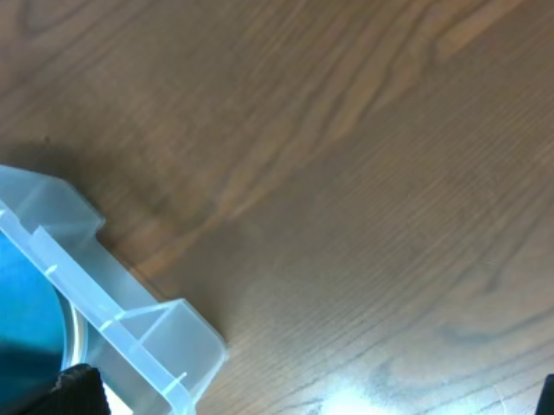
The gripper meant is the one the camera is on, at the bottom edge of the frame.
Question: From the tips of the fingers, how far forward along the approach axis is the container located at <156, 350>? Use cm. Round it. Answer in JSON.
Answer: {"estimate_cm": 18}

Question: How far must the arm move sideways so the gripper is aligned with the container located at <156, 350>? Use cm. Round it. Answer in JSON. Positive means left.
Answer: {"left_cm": 11}

